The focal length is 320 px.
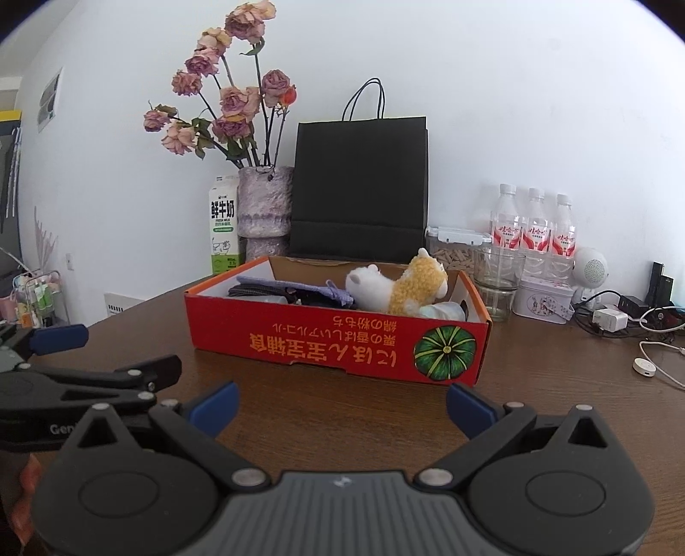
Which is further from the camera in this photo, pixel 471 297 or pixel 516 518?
pixel 471 297

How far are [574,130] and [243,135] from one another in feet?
2.206

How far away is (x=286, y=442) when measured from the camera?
0.225 m

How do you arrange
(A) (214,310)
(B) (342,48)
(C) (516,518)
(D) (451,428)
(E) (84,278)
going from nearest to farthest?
(C) (516,518) → (D) (451,428) → (A) (214,310) → (B) (342,48) → (E) (84,278)

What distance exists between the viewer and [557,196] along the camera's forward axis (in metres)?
0.507

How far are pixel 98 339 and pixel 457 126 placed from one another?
0.745m

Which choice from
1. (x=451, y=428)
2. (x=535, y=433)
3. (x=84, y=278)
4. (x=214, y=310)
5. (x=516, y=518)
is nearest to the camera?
(x=516, y=518)

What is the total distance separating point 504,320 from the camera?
0.468 meters

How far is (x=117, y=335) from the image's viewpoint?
38.0 centimetres

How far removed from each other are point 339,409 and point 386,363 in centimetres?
6.8

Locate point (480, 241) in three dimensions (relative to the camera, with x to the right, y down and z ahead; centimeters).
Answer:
(22.8, -11.4, 49.3)

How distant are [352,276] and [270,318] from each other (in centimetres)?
13.7

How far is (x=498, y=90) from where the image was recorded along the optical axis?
0.482 metres

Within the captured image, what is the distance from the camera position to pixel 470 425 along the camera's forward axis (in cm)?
10.4

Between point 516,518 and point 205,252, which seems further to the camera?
point 205,252

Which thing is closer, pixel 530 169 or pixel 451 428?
pixel 451 428

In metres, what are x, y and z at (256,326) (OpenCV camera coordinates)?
(-0.090, 0.018, 0.321)

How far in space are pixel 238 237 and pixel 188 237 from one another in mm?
268

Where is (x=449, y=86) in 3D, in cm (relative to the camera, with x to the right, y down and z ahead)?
(21.8, -46.2, 51.3)

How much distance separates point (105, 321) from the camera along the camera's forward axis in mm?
427

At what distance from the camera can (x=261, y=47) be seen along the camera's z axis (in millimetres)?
372

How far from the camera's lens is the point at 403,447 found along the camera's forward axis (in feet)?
0.725

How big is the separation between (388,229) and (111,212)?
1062mm
